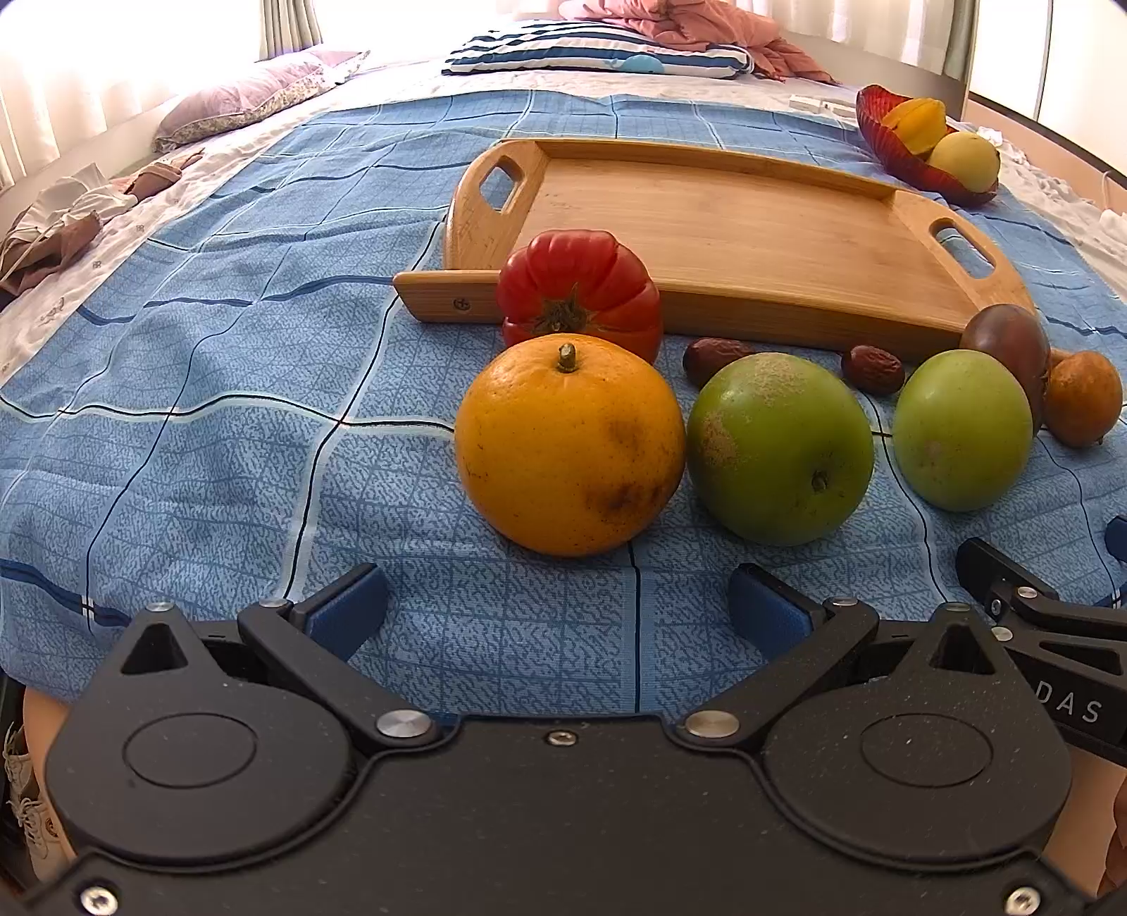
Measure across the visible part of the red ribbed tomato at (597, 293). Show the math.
True size ~ 5.9 cm
Edges: (498, 282), (659, 300)
Size in the image = sqrt((659 - 498)**2 + (300 - 282)**2) = 162 px
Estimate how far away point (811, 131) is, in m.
0.549
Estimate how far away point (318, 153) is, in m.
0.467
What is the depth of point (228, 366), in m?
0.203
